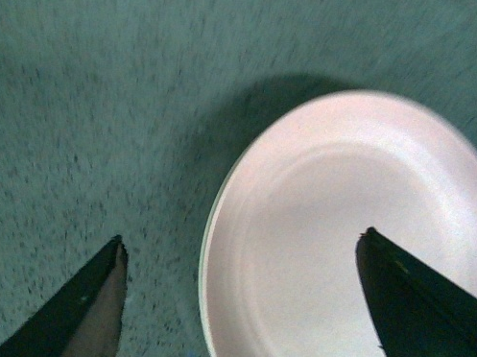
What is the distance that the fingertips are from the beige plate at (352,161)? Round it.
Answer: 20 cm
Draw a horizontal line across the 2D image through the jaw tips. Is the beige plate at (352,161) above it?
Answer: yes
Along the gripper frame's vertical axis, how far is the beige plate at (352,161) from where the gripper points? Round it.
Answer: 7 cm down
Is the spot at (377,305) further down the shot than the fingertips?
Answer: yes
